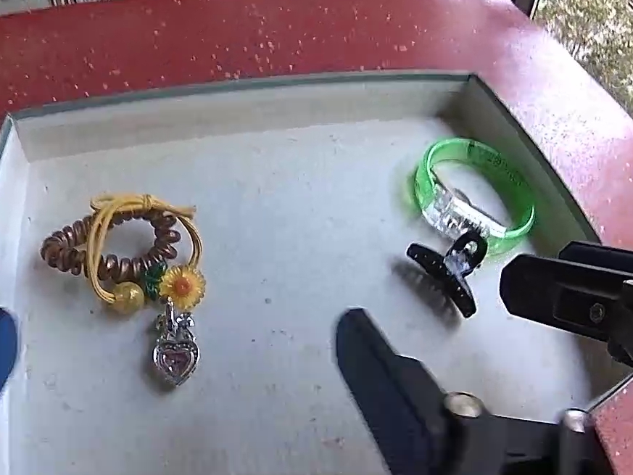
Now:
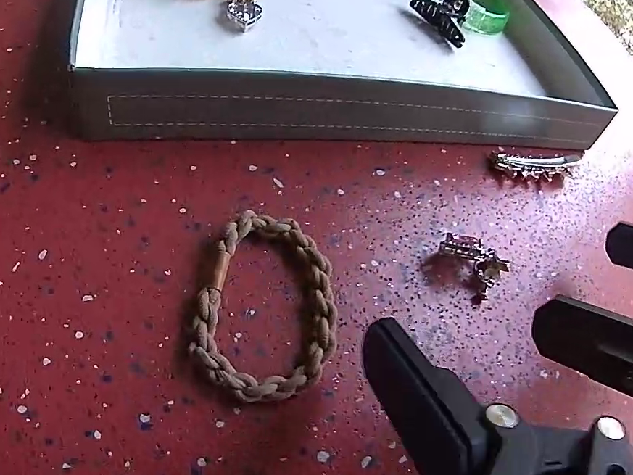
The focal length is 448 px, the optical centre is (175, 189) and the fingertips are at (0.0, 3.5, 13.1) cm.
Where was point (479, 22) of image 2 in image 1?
[494, 249]
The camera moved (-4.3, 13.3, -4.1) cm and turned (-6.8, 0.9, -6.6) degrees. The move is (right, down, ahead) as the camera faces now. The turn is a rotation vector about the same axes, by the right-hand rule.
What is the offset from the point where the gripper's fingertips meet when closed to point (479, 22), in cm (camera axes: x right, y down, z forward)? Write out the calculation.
Same point in image 1: (494, 249)
Lens distortion: too large to triangulate
Depth by eye ≈ 22.7 cm
Right of the camera ≈ 19.8 cm
Down from the camera ≈ -10.9 cm
From the fingertips = (right, down, depth) - fingertips = (19.8, -10.9, 22.7) - (0.0, 3.5, 13.1) = (19.8, -14.4, 9.6) cm
Between the fingers? no
